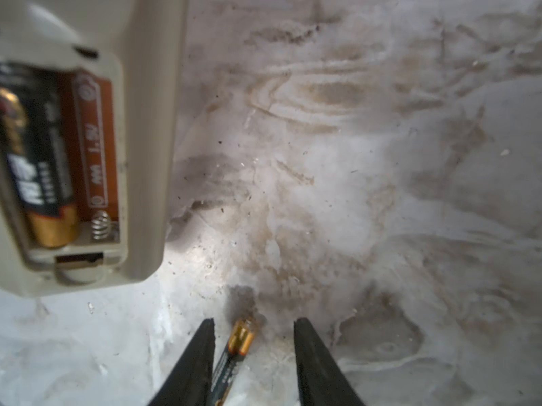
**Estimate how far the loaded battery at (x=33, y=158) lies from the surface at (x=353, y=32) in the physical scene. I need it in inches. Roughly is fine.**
Approx. 5 in

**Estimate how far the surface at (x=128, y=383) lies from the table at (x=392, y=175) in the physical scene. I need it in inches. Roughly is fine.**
Approx. 6 in

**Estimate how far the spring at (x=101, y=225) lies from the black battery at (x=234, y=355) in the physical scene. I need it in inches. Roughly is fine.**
Approx. 3 in

